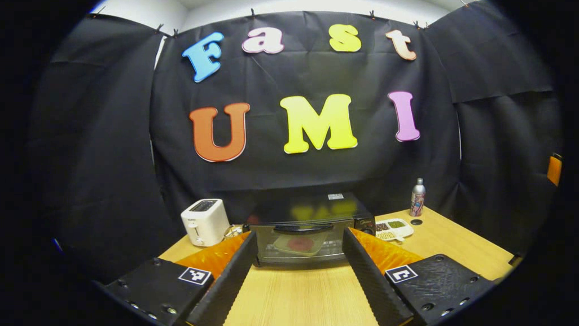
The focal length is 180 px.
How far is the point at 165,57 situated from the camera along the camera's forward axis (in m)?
0.69

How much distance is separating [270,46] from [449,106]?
103.8 cm

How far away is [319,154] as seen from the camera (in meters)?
0.78

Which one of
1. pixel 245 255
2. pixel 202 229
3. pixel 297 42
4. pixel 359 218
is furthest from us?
pixel 297 42

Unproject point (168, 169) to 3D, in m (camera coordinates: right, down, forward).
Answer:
(-0.636, 0.045, 0.793)

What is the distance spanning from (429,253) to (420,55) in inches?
42.22

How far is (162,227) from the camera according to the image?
28.54 inches

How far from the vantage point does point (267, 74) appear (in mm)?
783

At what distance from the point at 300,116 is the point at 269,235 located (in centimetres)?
57.9

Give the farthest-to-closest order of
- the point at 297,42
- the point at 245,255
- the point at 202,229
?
1. the point at 297,42
2. the point at 202,229
3. the point at 245,255

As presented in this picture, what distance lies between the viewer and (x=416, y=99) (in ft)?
2.26

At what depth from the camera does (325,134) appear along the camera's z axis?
778 mm

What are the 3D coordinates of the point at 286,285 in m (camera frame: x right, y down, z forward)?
(-0.013, 0.359, 0.364)

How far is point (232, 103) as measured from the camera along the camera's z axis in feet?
2.61

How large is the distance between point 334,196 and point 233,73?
31.59 inches

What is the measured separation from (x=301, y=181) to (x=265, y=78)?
584 millimetres

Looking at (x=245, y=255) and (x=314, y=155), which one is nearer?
(x=245, y=255)

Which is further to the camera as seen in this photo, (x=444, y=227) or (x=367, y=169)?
(x=367, y=169)

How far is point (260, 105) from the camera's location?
79.4 centimetres

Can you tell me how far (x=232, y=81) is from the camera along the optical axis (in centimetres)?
78.7

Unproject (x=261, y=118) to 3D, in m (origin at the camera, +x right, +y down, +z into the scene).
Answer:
(-0.129, -0.226, 0.792)

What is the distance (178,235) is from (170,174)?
401mm

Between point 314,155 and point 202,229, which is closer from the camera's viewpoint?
point 202,229
